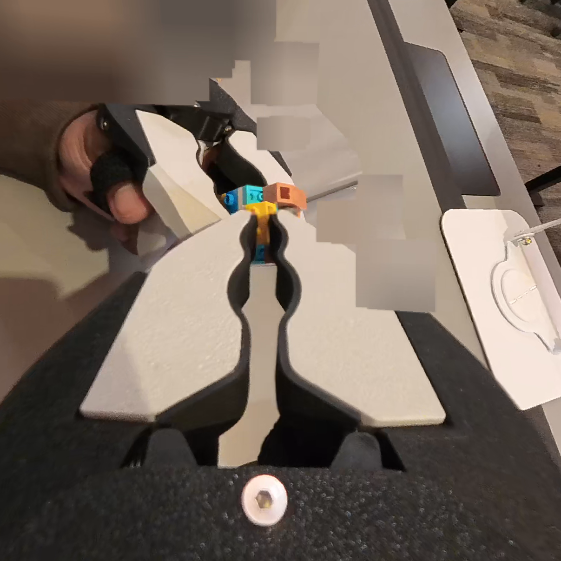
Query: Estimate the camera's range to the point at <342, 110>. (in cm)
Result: about 43 centimetres
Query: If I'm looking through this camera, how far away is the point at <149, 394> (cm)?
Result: about 7 centimetres
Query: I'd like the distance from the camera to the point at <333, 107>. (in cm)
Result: about 43 centimetres
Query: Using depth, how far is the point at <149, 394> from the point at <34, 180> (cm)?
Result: about 26 centimetres
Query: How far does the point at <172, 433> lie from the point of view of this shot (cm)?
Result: about 6 centimetres
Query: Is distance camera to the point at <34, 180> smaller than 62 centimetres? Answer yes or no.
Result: yes
